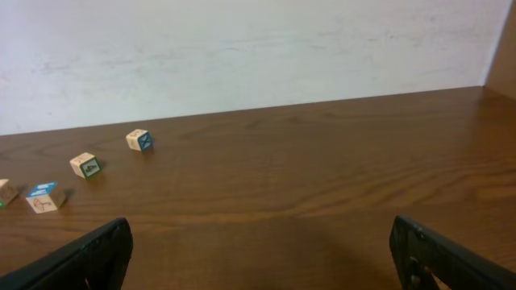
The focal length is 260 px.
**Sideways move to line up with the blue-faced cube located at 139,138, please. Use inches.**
9 in left

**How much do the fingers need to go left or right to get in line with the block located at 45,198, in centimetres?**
30 cm left

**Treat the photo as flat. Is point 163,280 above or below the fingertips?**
Below

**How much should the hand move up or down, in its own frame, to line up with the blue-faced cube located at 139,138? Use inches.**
5 in down

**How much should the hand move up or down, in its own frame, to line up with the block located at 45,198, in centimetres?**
15 cm down

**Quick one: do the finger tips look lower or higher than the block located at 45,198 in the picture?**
Lower

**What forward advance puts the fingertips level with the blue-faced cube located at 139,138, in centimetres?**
37 cm

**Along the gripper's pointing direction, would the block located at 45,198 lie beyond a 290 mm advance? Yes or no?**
No

